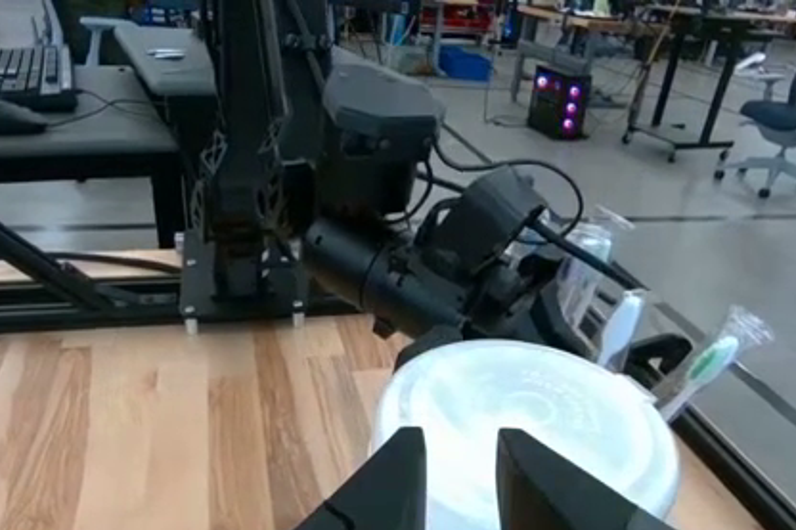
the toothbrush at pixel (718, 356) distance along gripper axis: 20.3 centimetres
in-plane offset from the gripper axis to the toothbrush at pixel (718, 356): Right: 15.2 centimetres, down: 6.2 centimetres
